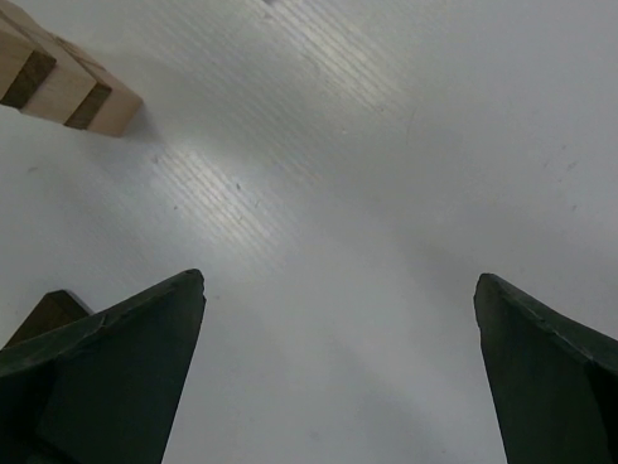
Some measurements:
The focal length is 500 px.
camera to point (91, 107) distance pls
Approx. 27.8 cm
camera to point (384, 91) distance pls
Approx. 27.9 cm
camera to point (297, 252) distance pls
Approx. 29.4 cm
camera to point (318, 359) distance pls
Approx. 29.4 cm
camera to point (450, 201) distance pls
Approx. 27.3 cm
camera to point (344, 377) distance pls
Approx. 29.1 cm
